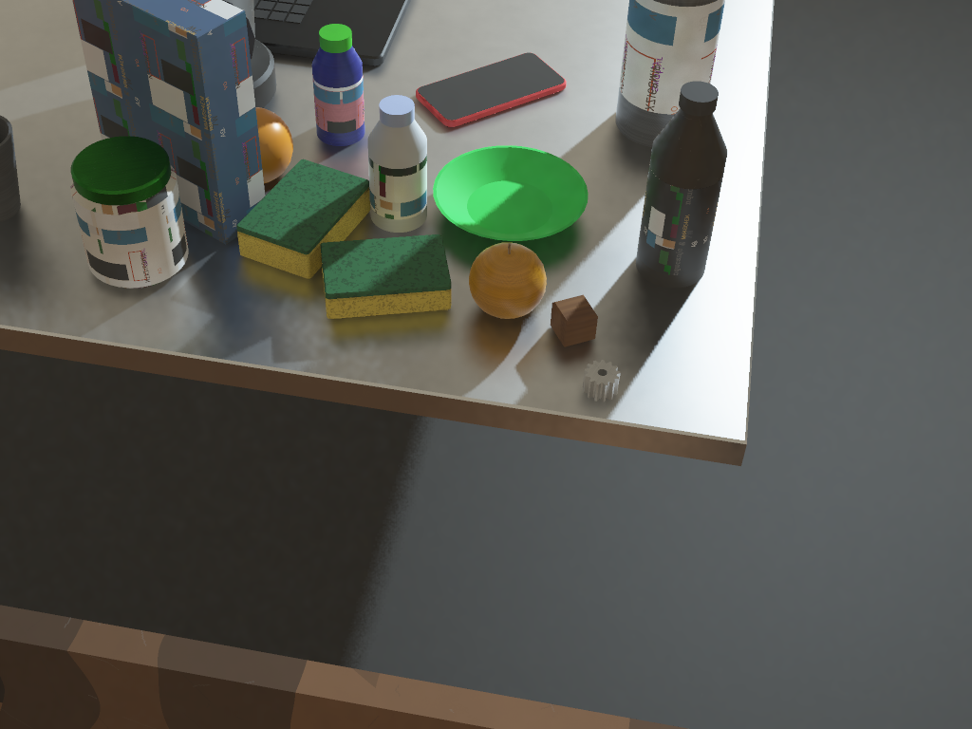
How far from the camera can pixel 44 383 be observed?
88.68 inches

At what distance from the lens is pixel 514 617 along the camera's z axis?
194.9 cm

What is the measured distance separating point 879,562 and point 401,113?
1.246m

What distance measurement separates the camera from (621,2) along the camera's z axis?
4.934ft

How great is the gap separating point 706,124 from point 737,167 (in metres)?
0.237

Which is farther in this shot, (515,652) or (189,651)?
(515,652)

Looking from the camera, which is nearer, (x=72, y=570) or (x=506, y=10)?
(x=506, y=10)

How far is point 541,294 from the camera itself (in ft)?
3.628

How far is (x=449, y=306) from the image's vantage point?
112.8 centimetres

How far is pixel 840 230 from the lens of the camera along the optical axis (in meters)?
2.612

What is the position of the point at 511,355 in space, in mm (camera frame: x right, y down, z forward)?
(21, -7, 1097)

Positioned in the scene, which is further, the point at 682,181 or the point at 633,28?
the point at 633,28

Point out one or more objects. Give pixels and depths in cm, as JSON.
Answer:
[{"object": "jar", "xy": [129, 212], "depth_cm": 107.7}, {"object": "box", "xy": [180, 97], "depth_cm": 109.6}]

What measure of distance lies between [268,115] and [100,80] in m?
0.150

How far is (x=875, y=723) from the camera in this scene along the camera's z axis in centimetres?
184.4

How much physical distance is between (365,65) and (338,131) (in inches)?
5.71

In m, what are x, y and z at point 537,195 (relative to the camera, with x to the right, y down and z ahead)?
(0.048, -0.158, 1.243)

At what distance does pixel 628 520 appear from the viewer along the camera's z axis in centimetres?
208.3
